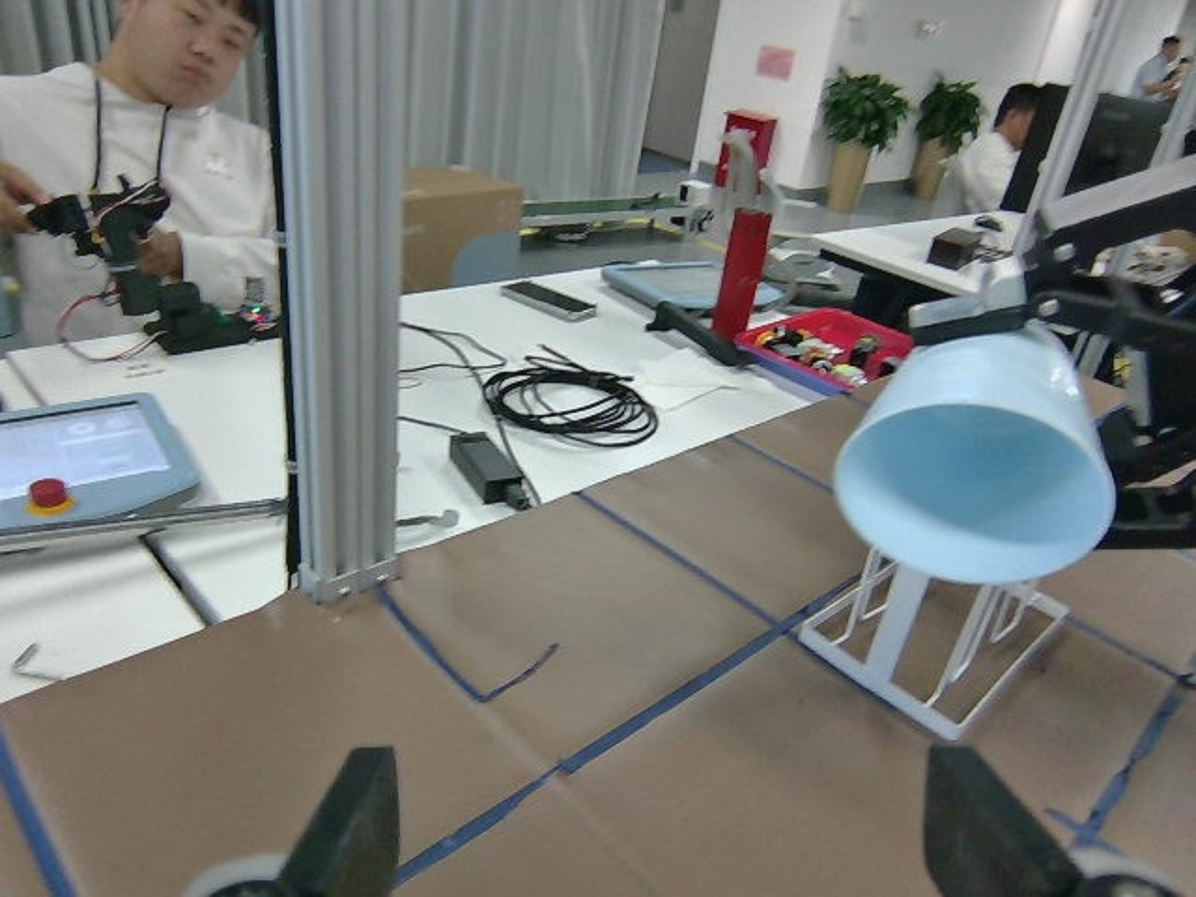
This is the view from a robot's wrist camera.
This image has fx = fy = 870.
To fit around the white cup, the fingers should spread 10.8 cm.
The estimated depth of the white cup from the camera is 38.5 cm.
